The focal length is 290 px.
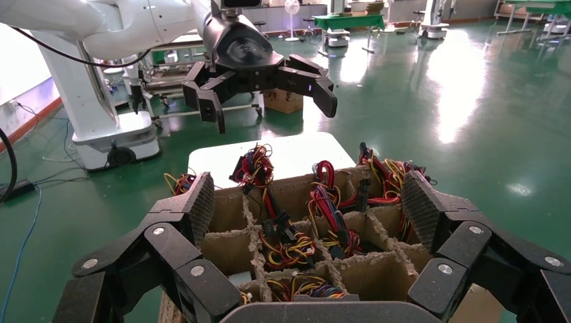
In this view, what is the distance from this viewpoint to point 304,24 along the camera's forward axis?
672.5 cm

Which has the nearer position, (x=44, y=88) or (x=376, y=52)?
(x=44, y=88)

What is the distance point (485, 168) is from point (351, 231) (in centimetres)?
243.6

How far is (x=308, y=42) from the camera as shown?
6.208 m

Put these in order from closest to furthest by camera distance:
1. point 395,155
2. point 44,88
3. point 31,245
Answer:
point 31,245 < point 395,155 < point 44,88

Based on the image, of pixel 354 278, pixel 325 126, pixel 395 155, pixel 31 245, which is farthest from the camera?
pixel 325 126

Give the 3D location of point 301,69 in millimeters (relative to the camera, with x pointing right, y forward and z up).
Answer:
(15, 333, 108)

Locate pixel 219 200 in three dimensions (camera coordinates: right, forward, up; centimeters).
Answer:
(-11.4, 48.7, -5.9)

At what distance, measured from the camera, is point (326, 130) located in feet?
9.608

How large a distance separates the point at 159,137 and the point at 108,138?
27.83 inches

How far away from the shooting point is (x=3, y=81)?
2875 mm

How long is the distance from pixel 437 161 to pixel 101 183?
105.32 inches

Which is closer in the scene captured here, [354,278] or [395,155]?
[354,278]

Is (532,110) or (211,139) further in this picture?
(532,110)

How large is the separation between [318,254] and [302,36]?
7.028 m

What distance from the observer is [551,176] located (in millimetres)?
2243

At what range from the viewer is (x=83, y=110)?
194.8 cm

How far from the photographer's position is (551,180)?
2201mm

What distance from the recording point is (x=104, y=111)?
2015mm

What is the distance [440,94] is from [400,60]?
57.94 inches

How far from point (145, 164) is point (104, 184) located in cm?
33.1

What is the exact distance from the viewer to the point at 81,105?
1929mm

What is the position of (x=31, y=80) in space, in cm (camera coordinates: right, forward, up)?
(-287.0, 326.0, 94.4)
